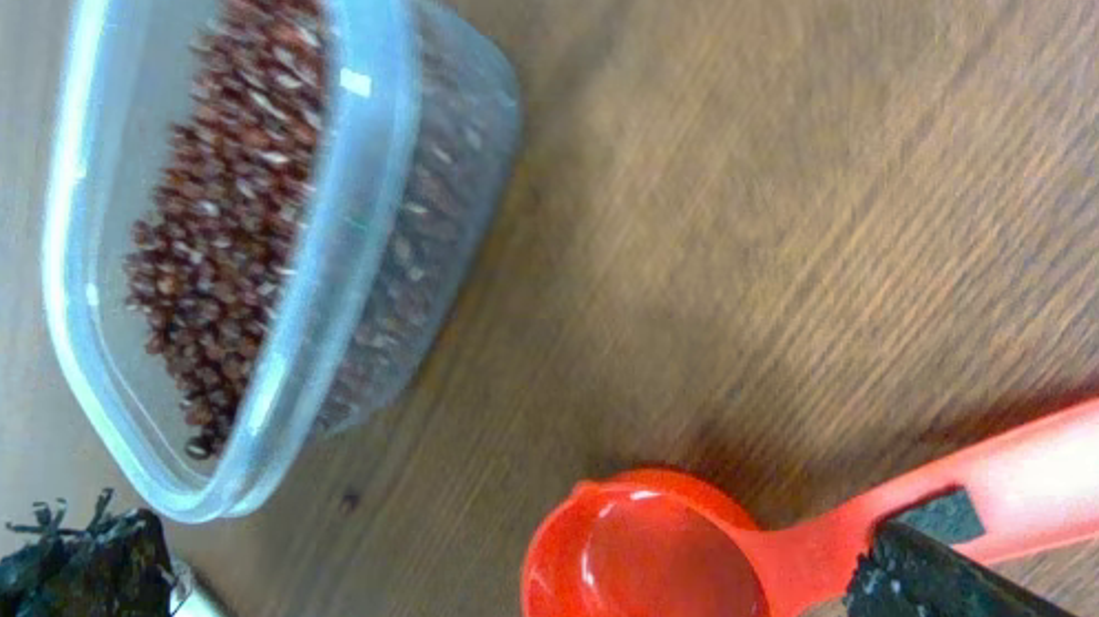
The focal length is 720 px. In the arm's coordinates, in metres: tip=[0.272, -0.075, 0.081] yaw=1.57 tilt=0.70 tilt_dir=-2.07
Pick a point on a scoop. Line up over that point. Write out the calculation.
Scoop: at (668, 589)
Going straight down, the gripper lands at: (757, 405)
Gap right in the picture ≈ -0.017 m
Gap up in the picture ≈ -0.047 m
Picture right, in the arm's axes = (cos(yaw), sin(yaw)) = (cos(1.57), sin(1.57)) = (0.001, 1.000)
Picture up, in the arm's axes = (-sin(yaw), cos(yaw)) = (-1.000, 0.001)
Move = gap right × picture right + gap up × picture up = -0.017 × (0.001, 1.000) + (-0.047) × (-1.000, 0.001) = (0.047, -0.017) m
Goal = tip + move = (0.272, -0.075) + (0.047, -0.017) = (0.319, -0.092) m
Length of the move = √(0.047² + (-0.017)²) = 0.050 m
Already lined up (within 0.02 m)? 0.050 ≥ 0.02, so no
